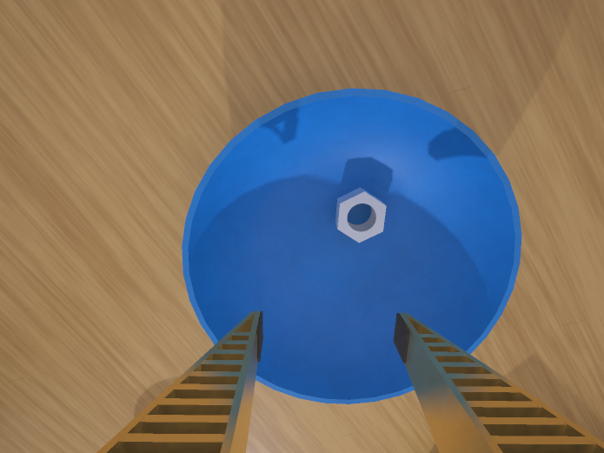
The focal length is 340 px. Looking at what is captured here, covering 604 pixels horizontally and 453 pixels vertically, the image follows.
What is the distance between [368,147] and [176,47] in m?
0.115

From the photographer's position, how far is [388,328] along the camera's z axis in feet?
0.683

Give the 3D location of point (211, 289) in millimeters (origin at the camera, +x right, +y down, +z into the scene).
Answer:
(-48, 34, 180)

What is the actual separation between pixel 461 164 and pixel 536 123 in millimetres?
67

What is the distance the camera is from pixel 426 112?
0.473ft

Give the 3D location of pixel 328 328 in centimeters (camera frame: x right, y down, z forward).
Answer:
(1.6, 6.4, 21.3)

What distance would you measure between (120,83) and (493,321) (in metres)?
0.232

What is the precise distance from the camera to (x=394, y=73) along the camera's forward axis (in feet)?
0.605

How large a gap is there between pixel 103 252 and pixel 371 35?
0.663ft

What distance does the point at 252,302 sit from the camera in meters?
0.201

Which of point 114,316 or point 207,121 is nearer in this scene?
point 207,121

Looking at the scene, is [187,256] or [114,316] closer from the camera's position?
[187,256]

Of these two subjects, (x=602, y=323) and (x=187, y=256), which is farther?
(x=602, y=323)

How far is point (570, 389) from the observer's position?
0.246 meters

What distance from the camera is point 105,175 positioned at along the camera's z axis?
199 millimetres

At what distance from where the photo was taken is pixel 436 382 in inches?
4.64

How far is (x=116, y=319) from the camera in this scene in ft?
0.744
